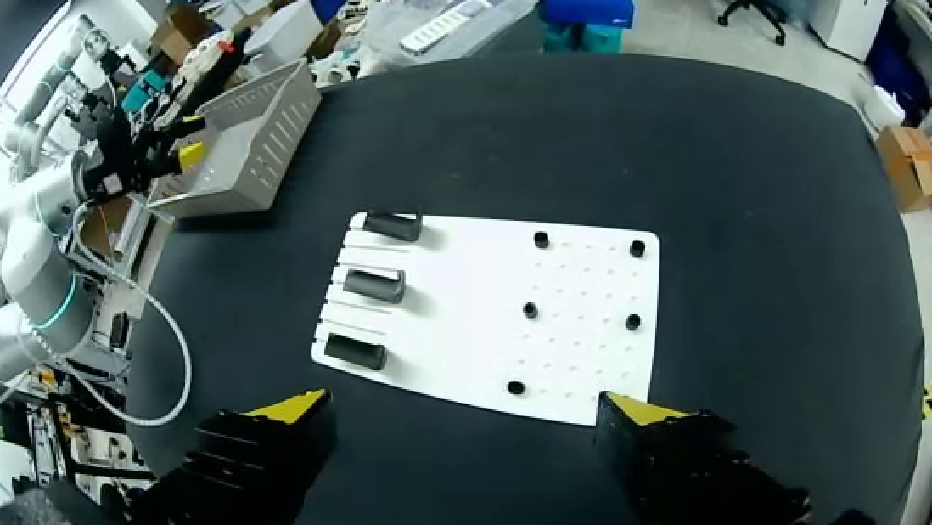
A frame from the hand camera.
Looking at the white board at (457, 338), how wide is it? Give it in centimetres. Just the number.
15.7
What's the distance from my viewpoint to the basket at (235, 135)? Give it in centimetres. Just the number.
56.8
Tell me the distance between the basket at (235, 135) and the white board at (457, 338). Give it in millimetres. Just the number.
621
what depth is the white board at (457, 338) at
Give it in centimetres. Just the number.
28.5
